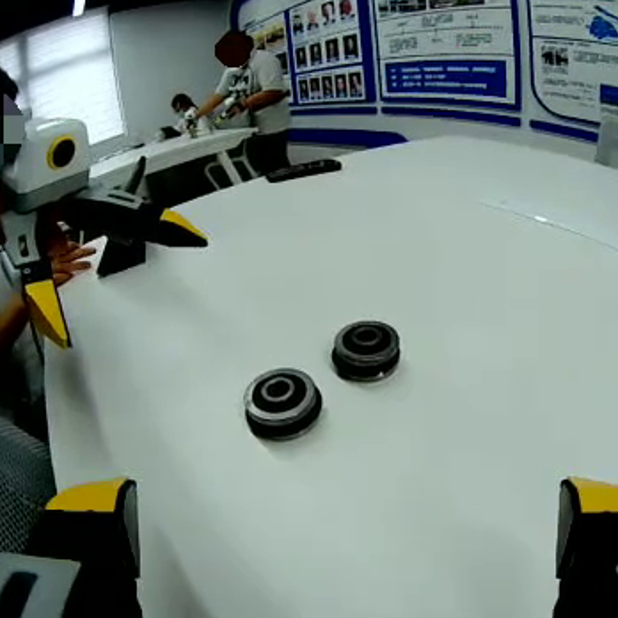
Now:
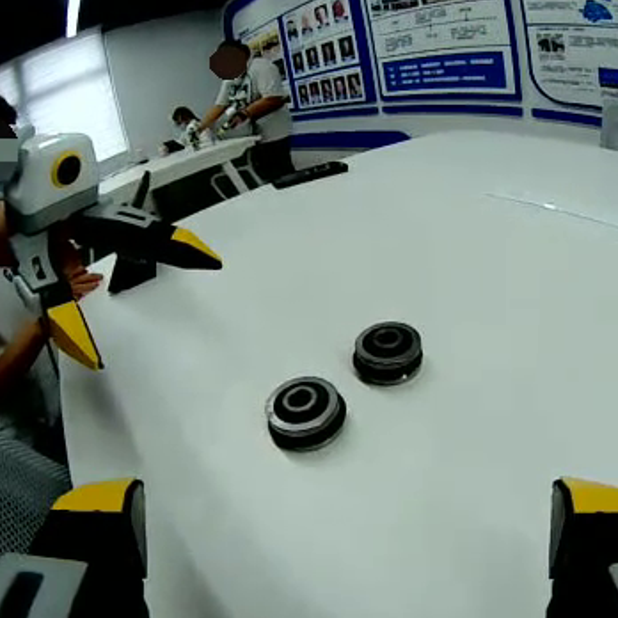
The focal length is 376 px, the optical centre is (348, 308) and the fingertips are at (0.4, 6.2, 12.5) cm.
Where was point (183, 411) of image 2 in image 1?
[160, 396]
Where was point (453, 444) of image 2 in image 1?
[427, 442]
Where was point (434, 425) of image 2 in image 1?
[414, 422]
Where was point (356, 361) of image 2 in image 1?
[334, 357]
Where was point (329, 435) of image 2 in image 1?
[305, 426]
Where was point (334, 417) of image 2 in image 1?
[310, 408]
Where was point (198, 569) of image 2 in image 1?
[181, 566]
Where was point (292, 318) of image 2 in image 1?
[275, 311]
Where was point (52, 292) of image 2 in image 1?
[33, 269]
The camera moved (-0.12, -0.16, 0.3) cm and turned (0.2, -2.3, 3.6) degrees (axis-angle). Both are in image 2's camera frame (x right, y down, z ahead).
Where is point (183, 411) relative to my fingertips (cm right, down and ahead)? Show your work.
In image 1: (160, 396)
Lens distortion: too large to triangulate
Depth by eye ≈ 23.0 cm
Right of the camera ≈ -11.1 cm
Down from the camera ≈ 6.9 cm
Offset = (right, down, depth) - fingertips = (-11.1, 6.9, 23.0) - (0.4, 6.2, 12.5) = (-11.5, 0.7, 10.5) cm
Would closing now pinch that exact spot? no
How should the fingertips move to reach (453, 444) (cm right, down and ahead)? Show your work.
In image 1: (427, 442)
Lens distortion: too large to triangulate
Depth by eye ≈ 18.2 cm
Right of the camera ≈ 5.5 cm
Down from the camera ≈ 7.1 cm
Offset = (right, down, depth) - fingertips = (5.5, 7.1, 18.2) - (0.4, 6.2, 12.5) = (5.1, 0.9, 5.7) cm
Would closing now pinch that exact spot? no
